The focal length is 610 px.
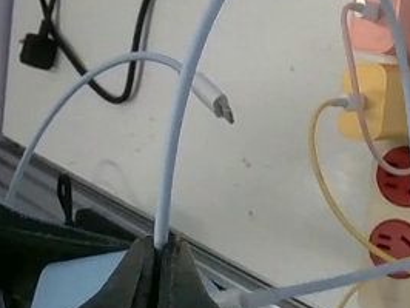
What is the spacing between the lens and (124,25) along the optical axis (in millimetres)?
587

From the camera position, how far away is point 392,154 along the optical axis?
1.219 feet

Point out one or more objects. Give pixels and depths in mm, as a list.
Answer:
- yellow plug (375, 96): 329 mm

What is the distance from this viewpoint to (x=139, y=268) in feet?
0.38

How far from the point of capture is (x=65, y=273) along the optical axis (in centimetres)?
18.0

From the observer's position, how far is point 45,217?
0.70 metres

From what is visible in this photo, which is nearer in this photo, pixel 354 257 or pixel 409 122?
pixel 409 122

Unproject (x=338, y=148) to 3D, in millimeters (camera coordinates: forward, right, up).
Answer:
(432, 94, 3)

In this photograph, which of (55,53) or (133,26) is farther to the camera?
(55,53)

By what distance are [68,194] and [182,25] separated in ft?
0.77

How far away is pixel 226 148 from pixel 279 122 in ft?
0.19

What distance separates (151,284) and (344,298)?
34.6 cm

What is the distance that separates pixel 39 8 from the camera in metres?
0.69

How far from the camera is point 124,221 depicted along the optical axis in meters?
0.59

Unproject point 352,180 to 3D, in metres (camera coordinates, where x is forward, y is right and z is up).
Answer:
(0.425, 0.102, -0.019)

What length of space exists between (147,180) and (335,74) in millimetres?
220

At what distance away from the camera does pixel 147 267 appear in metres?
0.12
